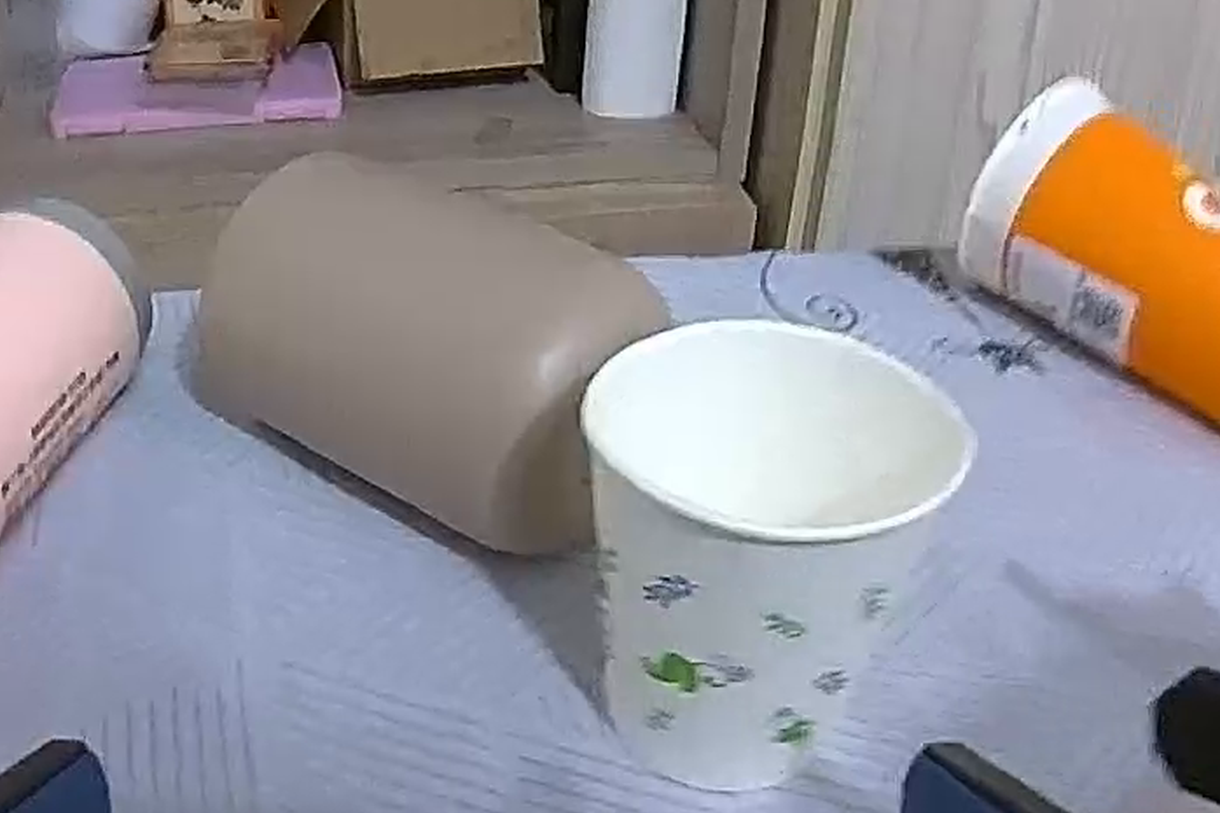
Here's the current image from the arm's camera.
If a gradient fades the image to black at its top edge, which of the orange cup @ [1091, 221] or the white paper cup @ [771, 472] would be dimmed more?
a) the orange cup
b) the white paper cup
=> a)
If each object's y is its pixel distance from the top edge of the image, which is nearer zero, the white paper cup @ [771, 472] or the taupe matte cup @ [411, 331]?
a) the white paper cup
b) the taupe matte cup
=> b)
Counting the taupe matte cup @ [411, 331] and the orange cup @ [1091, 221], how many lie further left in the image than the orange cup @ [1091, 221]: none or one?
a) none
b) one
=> b)
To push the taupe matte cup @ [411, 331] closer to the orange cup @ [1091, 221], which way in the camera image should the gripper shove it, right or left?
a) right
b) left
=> a)
